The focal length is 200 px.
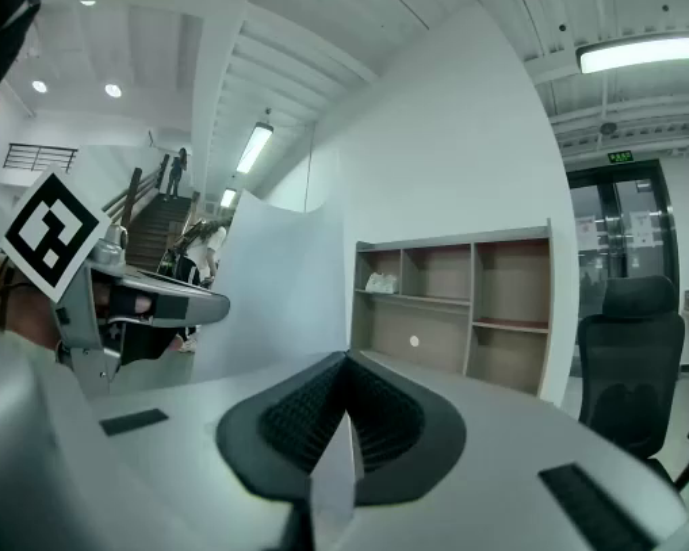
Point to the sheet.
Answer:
(282, 271)

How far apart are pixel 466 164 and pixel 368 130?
2.813ft

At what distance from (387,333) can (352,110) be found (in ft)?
5.86

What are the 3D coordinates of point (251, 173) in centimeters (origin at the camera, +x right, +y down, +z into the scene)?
(-170.6, -180.5, 322.0)

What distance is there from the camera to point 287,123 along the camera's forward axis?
2044 mm

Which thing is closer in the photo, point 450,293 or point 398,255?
point 450,293

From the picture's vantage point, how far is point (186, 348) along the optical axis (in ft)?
5.27

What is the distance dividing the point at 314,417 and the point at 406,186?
44.97 inches

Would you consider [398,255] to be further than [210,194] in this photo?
No

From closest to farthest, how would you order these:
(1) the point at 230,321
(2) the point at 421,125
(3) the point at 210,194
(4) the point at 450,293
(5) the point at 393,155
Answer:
(1) the point at 230,321 < (4) the point at 450,293 < (2) the point at 421,125 < (5) the point at 393,155 < (3) the point at 210,194

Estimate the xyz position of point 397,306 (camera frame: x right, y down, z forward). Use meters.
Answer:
(0.273, 0.165, 1.042)

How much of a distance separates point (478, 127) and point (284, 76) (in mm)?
1845

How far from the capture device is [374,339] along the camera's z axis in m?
1.16

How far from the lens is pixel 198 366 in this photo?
0.17 metres

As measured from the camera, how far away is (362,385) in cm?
9.7

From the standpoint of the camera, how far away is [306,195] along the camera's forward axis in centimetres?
198.6

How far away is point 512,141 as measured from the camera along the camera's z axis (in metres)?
0.58

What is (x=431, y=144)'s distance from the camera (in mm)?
885
